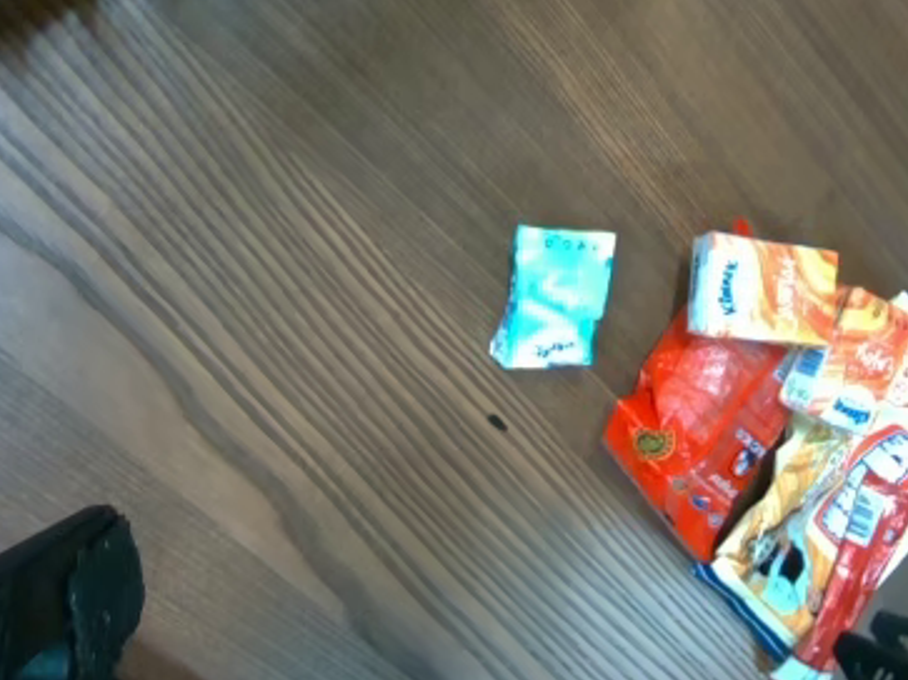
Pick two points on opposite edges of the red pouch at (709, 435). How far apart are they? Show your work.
Real size ≈ 8.4 cm
Edge pixels: (633, 393), (760, 464)
Size in the image = √((760 - 633)² + (464 - 393)²) = 145 px
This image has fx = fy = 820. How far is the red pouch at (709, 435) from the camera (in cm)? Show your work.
Depth = focal length × real size / size in the image = 820 × 8.4 / 145 = 47.5 cm
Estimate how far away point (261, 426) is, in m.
0.39
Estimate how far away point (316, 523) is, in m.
0.41
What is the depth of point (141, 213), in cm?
36.5
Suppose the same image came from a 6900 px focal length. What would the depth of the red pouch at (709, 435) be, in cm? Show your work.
Depth = focal length × real size / size in the image = 6900 × 8.4 / 145 = 399.7 cm
